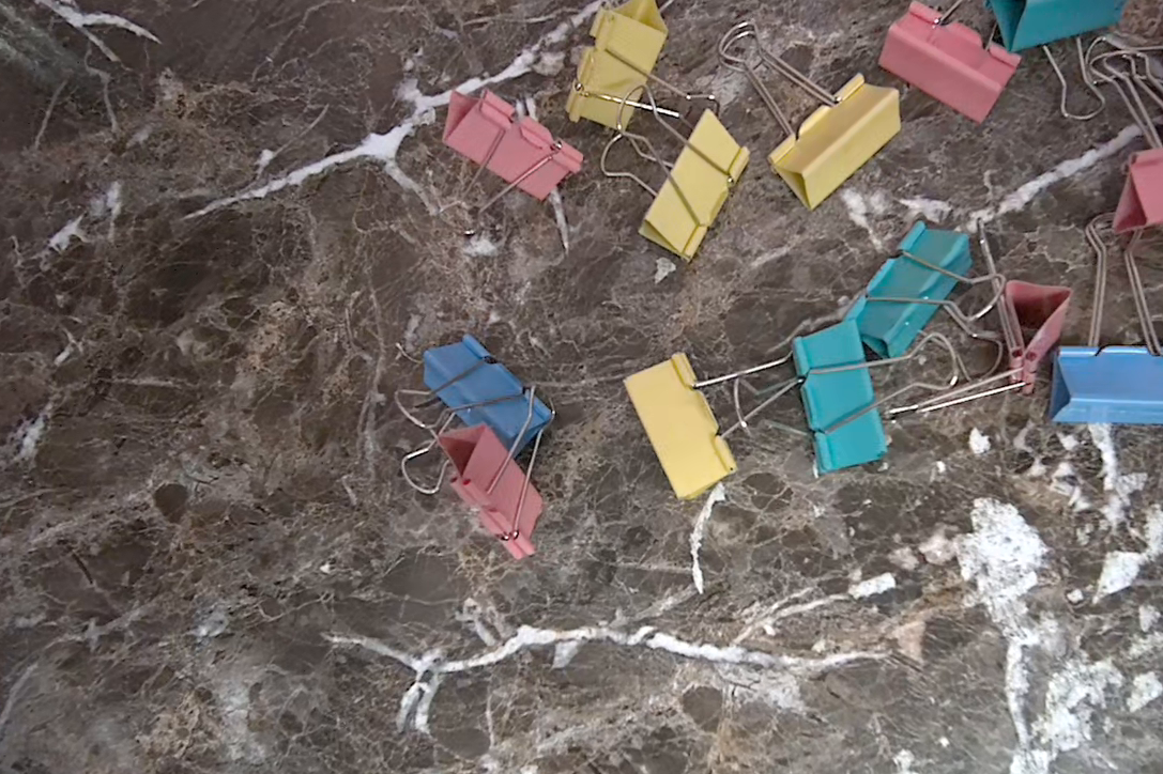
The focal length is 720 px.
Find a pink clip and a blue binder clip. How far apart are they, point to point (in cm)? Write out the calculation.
Pink clip: pixel (942, 58), depth ≈ 29.0 cm
Blue binder clip: pixel (471, 383), depth ≈ 29.4 cm
Difference in the image plane ≈ 22.7 cm
Depth difference = 29.4 − 29.0 = 0.4 cm
Straight-line distance = √(difference in the image plane² + depth difference²) = √(22.7² + 0.4²) = 22.7 cm
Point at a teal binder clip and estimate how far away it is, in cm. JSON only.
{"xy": [1056, 4], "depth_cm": 28.3}
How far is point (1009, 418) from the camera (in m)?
0.286
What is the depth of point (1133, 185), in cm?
26.9
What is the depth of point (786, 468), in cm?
29.4
